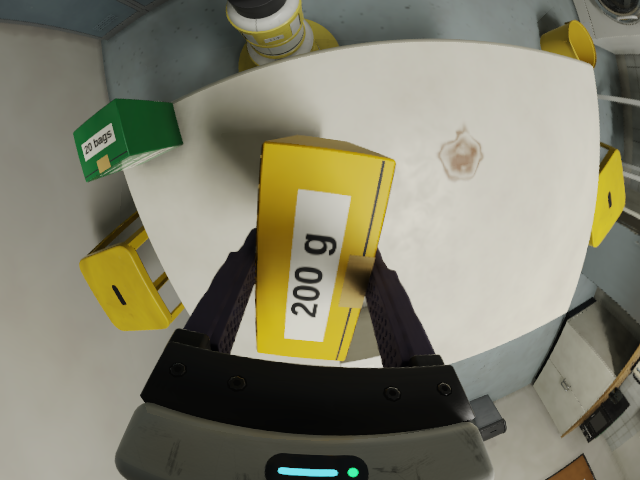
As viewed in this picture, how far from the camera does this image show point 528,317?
49.1 cm

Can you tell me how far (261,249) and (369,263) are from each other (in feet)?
0.178

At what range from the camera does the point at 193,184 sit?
0.354 meters

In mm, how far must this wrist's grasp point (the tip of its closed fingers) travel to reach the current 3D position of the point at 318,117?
227

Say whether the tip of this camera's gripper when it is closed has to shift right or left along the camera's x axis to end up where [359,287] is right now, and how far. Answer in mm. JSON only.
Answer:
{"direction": "right", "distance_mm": 25}

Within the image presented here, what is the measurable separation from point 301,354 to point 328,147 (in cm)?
12.5

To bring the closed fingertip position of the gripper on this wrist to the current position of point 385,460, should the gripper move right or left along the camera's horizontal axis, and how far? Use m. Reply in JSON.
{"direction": "right", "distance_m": 0.017}

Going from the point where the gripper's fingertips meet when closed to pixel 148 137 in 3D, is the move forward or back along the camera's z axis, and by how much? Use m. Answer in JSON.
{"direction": "forward", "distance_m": 0.075}

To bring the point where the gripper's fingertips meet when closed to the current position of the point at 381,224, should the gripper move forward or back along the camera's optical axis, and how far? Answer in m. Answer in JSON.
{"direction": "back", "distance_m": 0.050}

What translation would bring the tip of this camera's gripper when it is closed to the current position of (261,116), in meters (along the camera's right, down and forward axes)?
(-0.076, -0.173, 0.149)

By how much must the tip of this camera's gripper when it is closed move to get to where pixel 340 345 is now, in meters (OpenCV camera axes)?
(0.017, 0.063, -0.017)

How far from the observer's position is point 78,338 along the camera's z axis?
586mm

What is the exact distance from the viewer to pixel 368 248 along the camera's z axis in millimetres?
123

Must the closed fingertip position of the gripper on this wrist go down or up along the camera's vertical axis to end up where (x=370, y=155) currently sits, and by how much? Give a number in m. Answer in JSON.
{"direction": "up", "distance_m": 0.040}

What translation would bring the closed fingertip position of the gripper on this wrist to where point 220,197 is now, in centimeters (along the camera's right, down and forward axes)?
(-14.6, -6.8, 19.6)

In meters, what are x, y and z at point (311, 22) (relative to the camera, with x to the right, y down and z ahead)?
(-0.034, -0.871, 0.762)

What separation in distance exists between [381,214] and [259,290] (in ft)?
0.244

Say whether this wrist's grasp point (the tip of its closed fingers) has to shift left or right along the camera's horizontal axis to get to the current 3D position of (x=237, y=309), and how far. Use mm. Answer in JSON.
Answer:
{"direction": "left", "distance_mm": 28}

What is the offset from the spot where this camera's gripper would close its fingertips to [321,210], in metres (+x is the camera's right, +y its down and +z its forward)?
(0.005, -0.017, -0.054)

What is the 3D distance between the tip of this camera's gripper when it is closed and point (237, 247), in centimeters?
26.4
